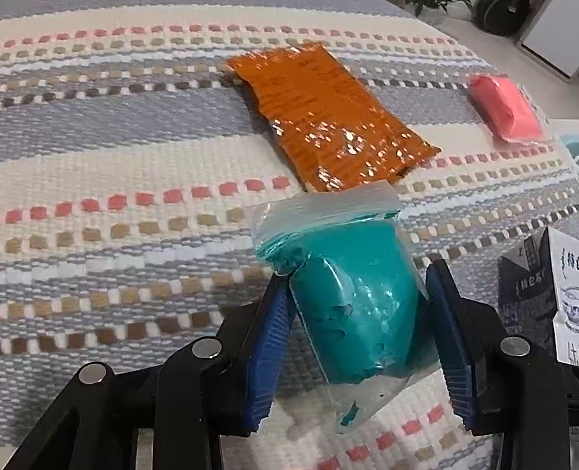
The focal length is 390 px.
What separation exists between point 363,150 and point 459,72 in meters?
0.152

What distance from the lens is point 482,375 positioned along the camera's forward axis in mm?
70

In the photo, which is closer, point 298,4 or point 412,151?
point 412,151

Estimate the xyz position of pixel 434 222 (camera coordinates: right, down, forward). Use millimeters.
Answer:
(76, -6, 198)

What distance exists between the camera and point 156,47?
21.1 cm

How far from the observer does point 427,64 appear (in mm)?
271

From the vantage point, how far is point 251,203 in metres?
0.177

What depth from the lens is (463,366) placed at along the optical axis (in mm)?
73

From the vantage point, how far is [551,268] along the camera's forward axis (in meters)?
0.153

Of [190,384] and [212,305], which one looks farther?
[212,305]

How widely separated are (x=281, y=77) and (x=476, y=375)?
0.184 m

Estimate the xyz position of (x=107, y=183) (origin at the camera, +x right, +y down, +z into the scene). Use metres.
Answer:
(-0.083, -0.020, 0.164)

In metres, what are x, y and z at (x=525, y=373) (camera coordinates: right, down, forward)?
(0.044, 0.029, 0.064)

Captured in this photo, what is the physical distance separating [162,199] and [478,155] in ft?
0.643

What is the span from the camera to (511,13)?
193.7 cm

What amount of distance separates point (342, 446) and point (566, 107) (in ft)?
8.117

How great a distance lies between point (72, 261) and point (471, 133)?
0.250 metres

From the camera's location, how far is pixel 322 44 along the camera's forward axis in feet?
0.824

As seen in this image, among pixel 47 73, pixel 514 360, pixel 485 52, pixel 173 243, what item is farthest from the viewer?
pixel 485 52

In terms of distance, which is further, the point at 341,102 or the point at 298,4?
the point at 298,4

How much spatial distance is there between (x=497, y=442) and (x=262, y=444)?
105mm

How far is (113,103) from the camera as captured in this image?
0.185 m

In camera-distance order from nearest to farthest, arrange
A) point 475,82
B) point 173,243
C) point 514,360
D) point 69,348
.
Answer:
point 514,360 < point 69,348 < point 173,243 < point 475,82
